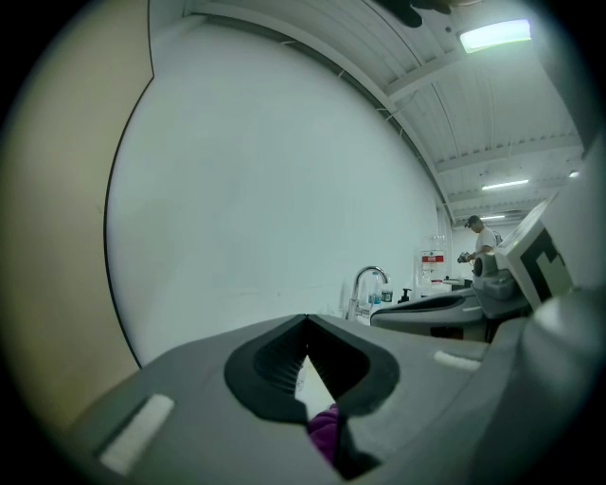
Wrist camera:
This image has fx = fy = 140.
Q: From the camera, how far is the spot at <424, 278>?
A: 110.6 cm
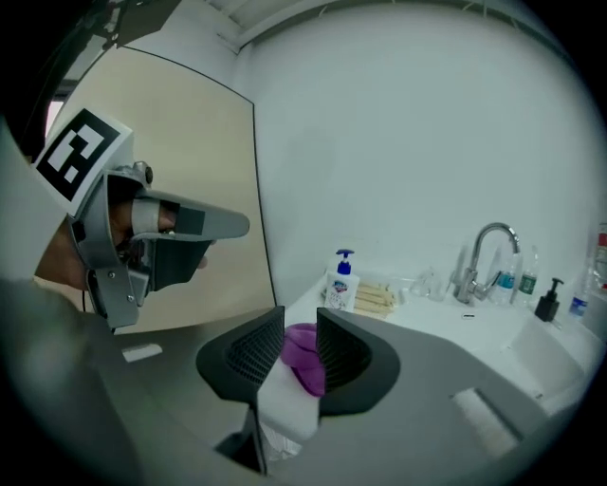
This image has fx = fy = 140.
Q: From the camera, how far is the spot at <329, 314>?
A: 9.3 cm
